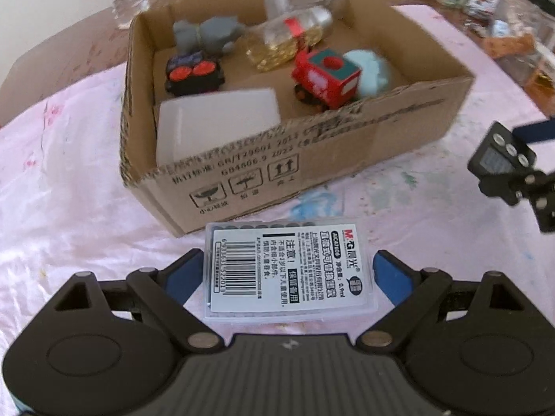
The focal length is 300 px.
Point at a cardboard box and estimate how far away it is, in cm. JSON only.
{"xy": [293, 163], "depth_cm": 17.9}
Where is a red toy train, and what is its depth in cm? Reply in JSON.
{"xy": [327, 80], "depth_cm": 20.1}
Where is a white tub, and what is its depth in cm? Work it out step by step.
Location: (214, 119)
Edges: (157, 134), (278, 106)
Span in pixels = sqrt((278 - 157)^2 + (134 - 106)^2) = 124 px
Real span ≈ 8.3 cm
Depth = focal length * real span / span in pixels = 300 * 8.3 / 124 = 20.1 cm
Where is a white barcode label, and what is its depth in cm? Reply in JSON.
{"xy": [288, 272], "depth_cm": 13.9}
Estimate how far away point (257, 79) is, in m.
0.265
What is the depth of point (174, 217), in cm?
17.3
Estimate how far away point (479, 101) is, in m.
0.279
